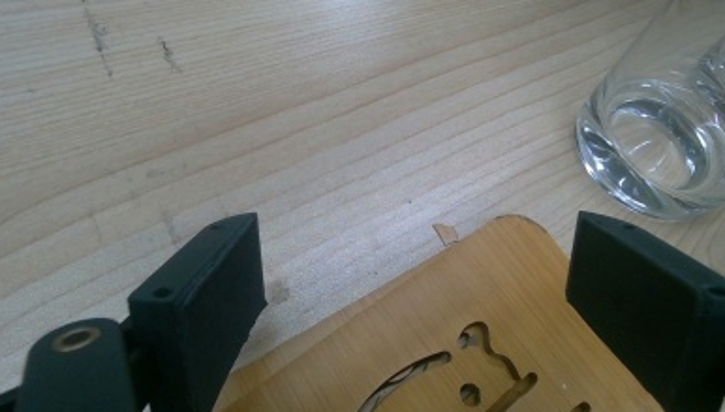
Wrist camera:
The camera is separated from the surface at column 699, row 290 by 0.06 metres.
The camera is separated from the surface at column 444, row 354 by 0.12 metres.
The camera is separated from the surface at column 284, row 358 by 0.11 metres.
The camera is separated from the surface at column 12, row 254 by 0.12 metres.
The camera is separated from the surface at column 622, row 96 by 0.16 metres.
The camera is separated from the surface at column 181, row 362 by 0.06 metres.
